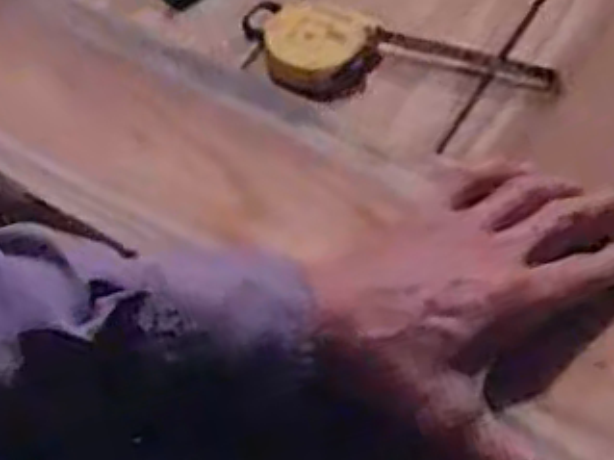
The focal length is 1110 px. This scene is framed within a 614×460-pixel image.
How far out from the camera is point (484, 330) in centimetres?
48.8

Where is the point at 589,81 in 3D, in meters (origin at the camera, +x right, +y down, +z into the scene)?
(0.159, -0.084, 0.672)

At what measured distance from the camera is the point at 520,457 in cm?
48.3

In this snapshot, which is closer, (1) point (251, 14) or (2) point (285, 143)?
(2) point (285, 143)

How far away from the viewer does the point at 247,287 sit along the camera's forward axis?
46.1 cm

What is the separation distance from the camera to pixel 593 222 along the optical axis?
543 millimetres

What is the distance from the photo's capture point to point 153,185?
594 millimetres

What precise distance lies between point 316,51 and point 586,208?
20.0 centimetres

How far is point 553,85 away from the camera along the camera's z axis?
2.165 feet

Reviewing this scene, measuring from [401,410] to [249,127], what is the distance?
0.651 feet

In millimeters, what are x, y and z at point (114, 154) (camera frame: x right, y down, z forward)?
(-105, -41, 604)

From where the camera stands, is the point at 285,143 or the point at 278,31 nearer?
the point at 285,143

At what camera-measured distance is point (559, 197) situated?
1.793 ft

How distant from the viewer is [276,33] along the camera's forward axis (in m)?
0.69

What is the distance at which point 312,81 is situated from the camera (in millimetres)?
667

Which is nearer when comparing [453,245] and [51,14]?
[453,245]

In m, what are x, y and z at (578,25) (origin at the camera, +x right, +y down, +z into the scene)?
(0.158, -0.120, 0.699)

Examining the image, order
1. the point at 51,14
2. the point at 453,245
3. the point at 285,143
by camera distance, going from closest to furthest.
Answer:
the point at 453,245, the point at 285,143, the point at 51,14

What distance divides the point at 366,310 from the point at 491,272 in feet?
0.20

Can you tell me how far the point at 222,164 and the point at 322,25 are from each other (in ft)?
0.42

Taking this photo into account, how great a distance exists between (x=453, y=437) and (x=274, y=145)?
0.20 m

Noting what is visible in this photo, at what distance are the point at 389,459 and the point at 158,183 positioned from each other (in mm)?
203

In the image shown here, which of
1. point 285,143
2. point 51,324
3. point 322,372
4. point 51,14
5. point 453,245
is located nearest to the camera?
point 51,324
